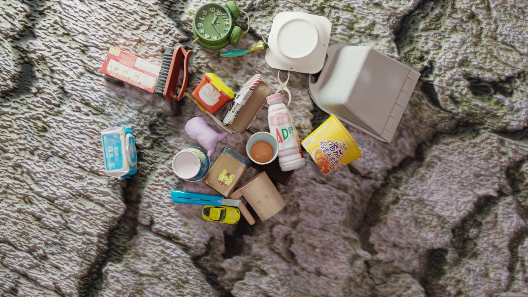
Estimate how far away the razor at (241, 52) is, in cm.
102.0
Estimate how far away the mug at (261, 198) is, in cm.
99.6
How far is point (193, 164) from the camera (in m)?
0.920
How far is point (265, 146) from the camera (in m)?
0.916
